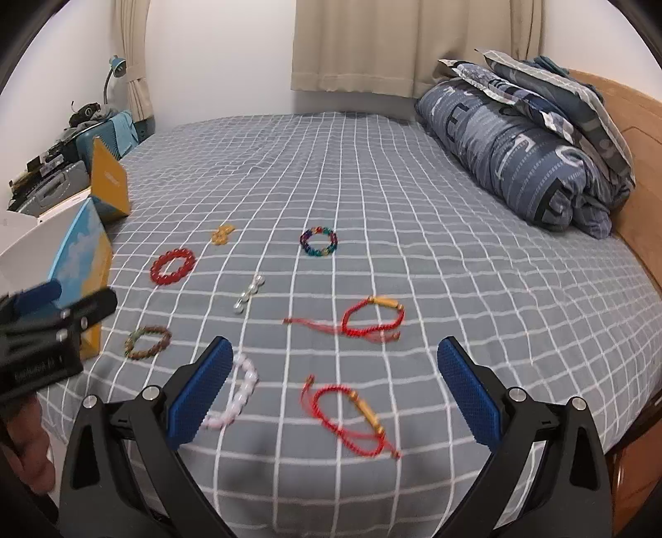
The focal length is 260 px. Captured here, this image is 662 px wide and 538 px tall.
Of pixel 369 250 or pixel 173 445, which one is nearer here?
pixel 173 445

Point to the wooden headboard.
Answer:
(637, 137)

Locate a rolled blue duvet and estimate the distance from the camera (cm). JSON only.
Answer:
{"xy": [516, 152], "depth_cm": 45.1}

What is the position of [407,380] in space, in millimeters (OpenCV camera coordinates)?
(66, 105, 222)

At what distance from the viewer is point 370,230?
411 mm

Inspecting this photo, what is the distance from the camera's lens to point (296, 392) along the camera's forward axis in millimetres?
207

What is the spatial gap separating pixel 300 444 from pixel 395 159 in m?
0.792

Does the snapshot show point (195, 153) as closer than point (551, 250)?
No

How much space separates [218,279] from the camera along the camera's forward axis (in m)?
0.306

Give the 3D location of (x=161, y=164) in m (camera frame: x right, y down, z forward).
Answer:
(-0.655, -0.390, 0.722)

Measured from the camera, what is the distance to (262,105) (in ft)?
3.325

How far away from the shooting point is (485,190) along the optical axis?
2.080 ft

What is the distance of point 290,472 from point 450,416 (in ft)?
0.474

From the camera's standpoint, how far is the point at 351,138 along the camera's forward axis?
86.4 centimetres

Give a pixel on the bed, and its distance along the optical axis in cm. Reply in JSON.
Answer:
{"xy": [372, 174], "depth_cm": 64.4}

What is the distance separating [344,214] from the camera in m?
0.452

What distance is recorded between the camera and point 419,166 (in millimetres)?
725

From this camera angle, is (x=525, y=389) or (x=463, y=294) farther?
(x=463, y=294)

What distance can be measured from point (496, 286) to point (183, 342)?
1.341 ft

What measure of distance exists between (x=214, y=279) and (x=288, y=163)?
495mm
